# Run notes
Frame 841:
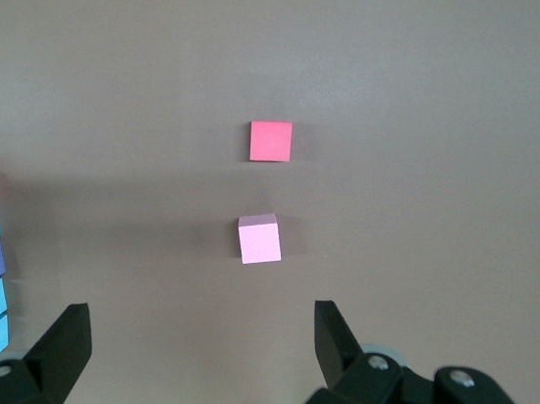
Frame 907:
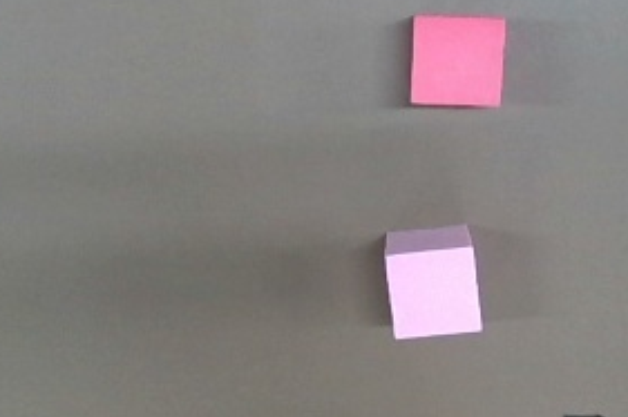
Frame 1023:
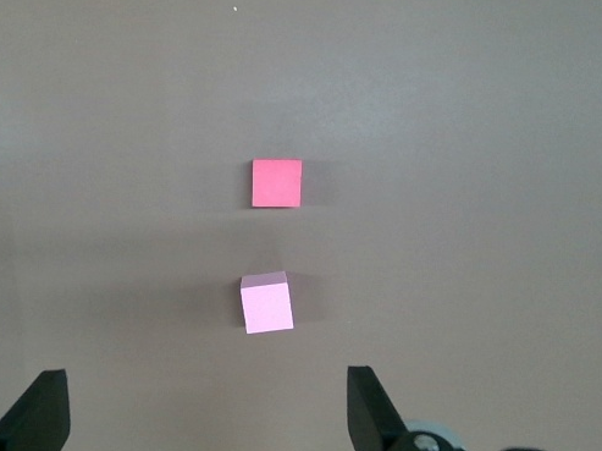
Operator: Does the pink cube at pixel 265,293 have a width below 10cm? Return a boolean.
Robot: true
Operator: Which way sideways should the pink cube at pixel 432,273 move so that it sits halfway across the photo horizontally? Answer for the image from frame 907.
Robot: left
